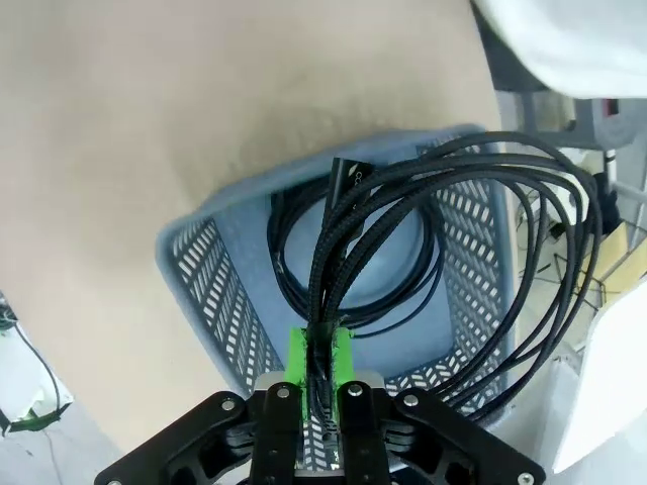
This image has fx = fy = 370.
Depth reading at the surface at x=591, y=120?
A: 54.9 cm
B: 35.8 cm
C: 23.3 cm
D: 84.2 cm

D

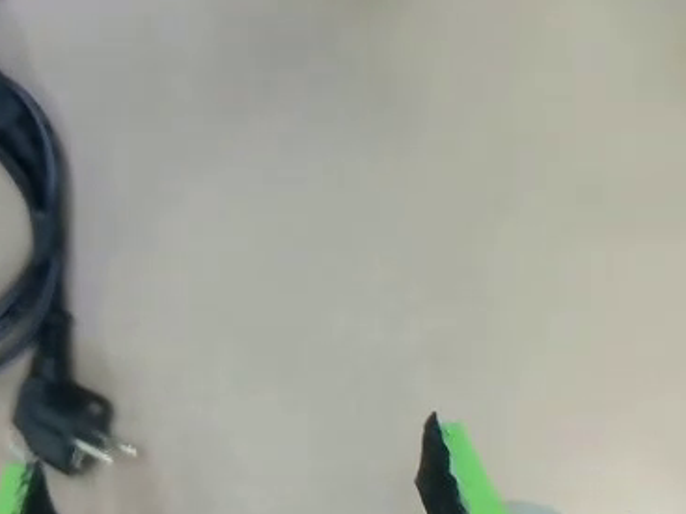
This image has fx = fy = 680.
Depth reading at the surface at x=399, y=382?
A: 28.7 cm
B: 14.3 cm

A

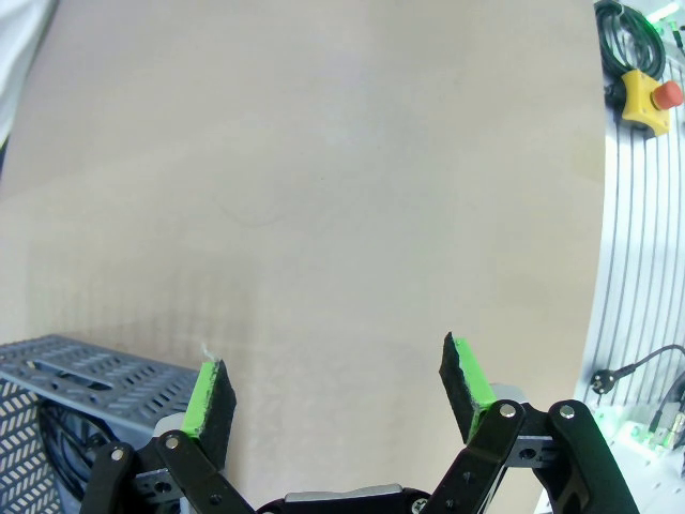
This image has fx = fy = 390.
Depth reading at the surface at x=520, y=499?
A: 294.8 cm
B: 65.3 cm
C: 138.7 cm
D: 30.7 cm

D

